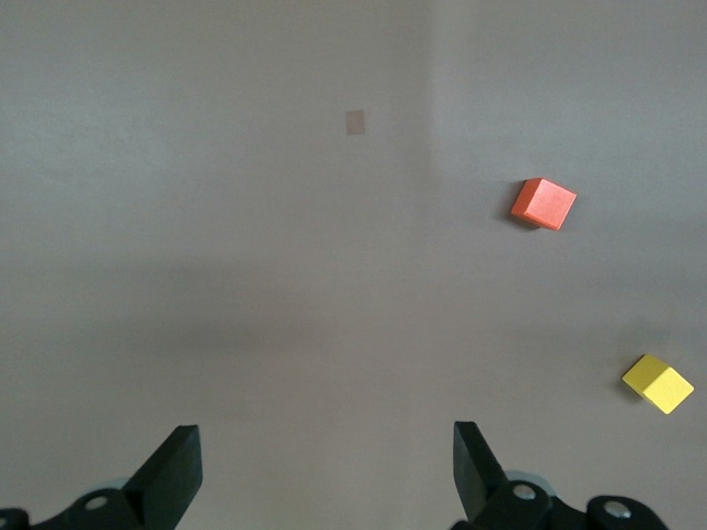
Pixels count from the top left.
Query: What left-right shift would put the TCP in line with the orange cube seen at (544, 203)?
Result: Right: 23.6 centimeters
Query: Question for the scene: gripper goes 20 centimeters ahead in its facing direction — is the orange cube seen at (544, 203) still beyond it?
Result: Yep
Query: how about the orange cube seen at (544, 203), up or down from the gripper axis in the gripper cam?
Result: Up
